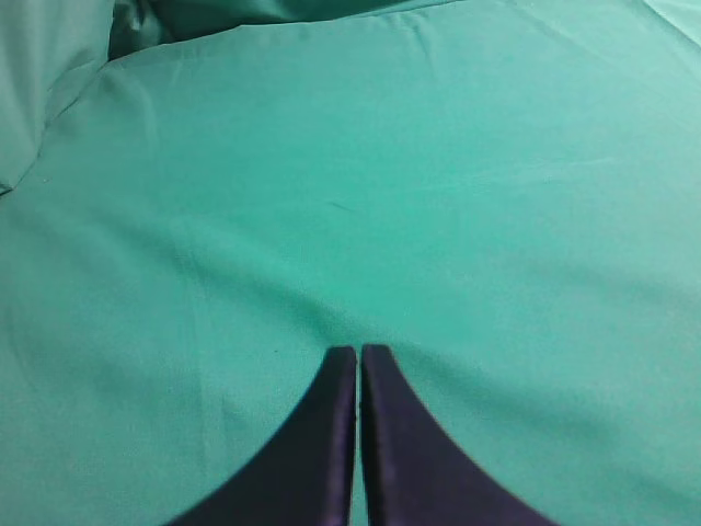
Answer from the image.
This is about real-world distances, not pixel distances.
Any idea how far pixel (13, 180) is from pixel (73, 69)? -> 13.0 cm.
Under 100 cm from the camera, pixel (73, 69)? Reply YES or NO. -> YES.
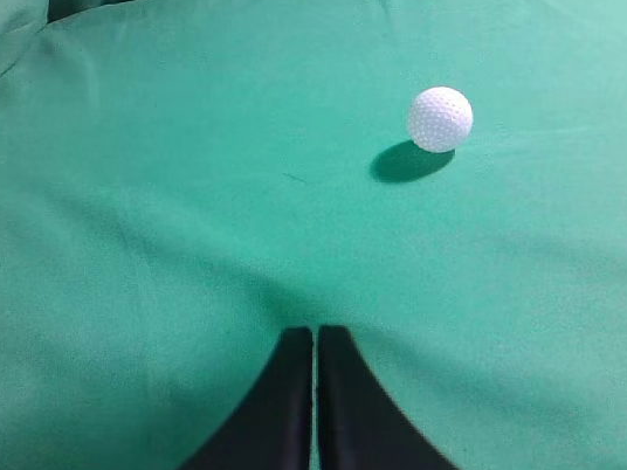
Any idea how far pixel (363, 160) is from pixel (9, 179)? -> 21.3 cm.
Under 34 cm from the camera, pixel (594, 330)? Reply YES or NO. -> YES.
